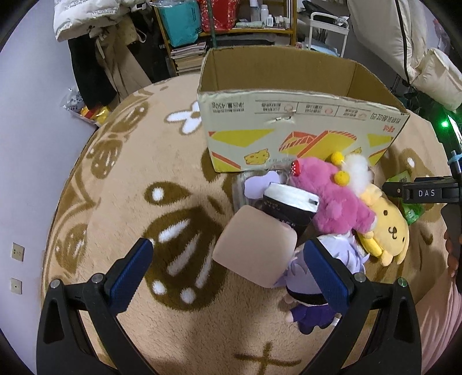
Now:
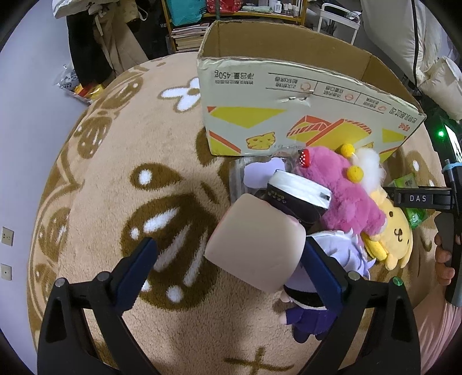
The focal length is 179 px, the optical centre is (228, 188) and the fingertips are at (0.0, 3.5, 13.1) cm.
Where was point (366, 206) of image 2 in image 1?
[353, 205]
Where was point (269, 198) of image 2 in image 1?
[265, 206]
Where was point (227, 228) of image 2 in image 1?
[230, 234]
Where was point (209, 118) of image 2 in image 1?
[210, 141]
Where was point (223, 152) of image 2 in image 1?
[225, 169]
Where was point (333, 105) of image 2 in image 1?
[315, 120]
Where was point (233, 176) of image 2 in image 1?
[235, 189]
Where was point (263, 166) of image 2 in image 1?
[260, 179]
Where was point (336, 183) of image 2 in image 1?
[324, 187]
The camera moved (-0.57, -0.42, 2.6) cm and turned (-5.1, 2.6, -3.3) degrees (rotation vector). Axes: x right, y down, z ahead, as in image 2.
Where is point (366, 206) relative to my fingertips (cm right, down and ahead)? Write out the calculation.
In image 1: (353, 205)
Lens distortion: too large to triangulate
Depth ≈ 11.8 cm
Right of the camera ≈ 11.7 cm
Down from the camera ≈ 1.6 cm
Offset = (right, down, depth) - fingertips = (11.7, 1.6, 11.8) - (0.0, 3.5, 13.1) = (11.7, -1.9, -1.3) cm
Would the fingertips close on that exact spot? no
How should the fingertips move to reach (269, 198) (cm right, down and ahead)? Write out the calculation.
In image 1: (265, 206)
Lens distortion: small
Corrected for the turn = (265, 206) rotated by (5.1, -2.6, 3.3) degrees = (256, 192)
Shift in x = 256 - 269 = -13 px
Pixels from centre = 256 - 228 = 28 px
Depth = (focal length · move right - pixels from centre · move ahead) / shift = (179 · (-0.57) - 28 · 2.6) / (-13) = (-102.03 - 72.8) / (-13) = -174.83 / (-13) = 13.4 cm
Right of the camera = (x - centre x) · depth / focal length = (269 - 228) · 13.4 / 179 = 3.1 cm
Down from the camera = (y - centre y) · depth / focal length = (198 - 188) · 13.4 / 179 = 0.7 cm
Offset = (right, down, depth) - fingertips = (3.1, 0.7, 13.4) - (0.0, 3.5, 13.1) = (3.1, -2.8, 0.3) cm
Would the fingertips close on that exact spot? no
